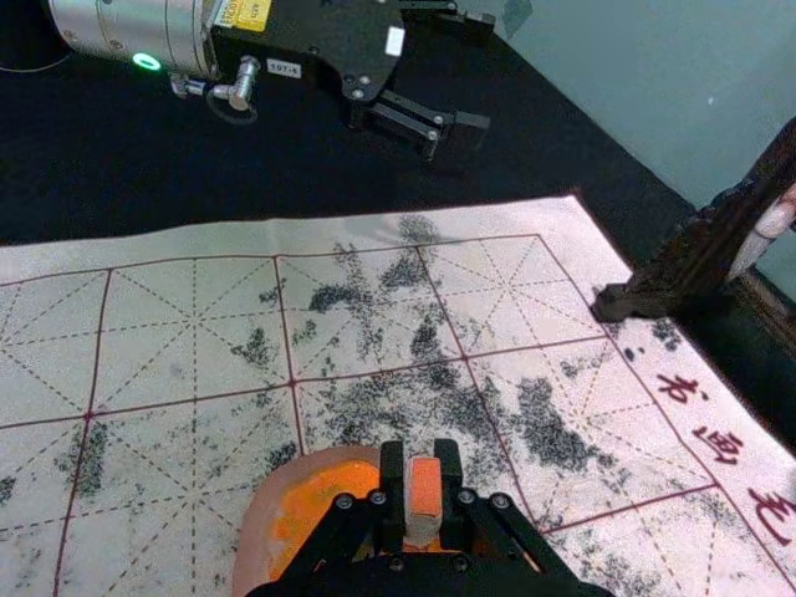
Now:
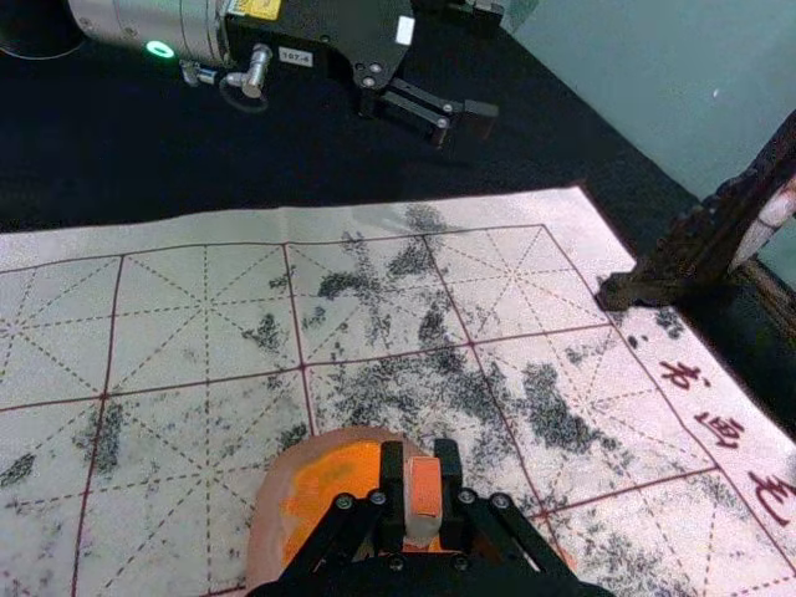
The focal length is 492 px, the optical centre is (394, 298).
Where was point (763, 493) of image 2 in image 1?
[763, 510]
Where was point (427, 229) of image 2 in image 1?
[420, 240]
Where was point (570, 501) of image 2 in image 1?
[565, 521]
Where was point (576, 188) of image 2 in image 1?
[571, 197]
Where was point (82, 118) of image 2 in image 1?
[72, 129]
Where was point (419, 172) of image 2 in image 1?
[413, 181]
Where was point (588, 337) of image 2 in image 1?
[584, 350]
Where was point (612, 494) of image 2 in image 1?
[609, 513]
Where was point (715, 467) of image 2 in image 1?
[714, 484]
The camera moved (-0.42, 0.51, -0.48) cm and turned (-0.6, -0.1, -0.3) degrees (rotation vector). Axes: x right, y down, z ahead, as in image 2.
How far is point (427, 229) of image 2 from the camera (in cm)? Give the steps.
Same point in image 1: (420, 240)
Lens distortion: small
Without the rotation = (420, 240) rotated by (0.6, 0.1, 0.3) degrees = (421, 235)
Shift in x = 421 − 427 = -6 px, too small to triangulate
Depth by eye ≈ 35.8 cm
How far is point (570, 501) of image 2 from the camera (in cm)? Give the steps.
Same point in image 1: (565, 521)
Lens distortion: small
Without the rotation = (565, 521) rotated by (0.6, 0.1, 0.3) degrees = (564, 516)
Shift in y = 516 − 501 = 15 px
Pixels from centre = 516 − 298 = 218 px
Depth = (focal length × move down − pixels from centre × move ahead) / shift = (492 × 0.51 − 218 × (-0.48)) / 15 = (250.92 − (-104.64)) / 15 = 355.56 / 15 = 23.7 cm
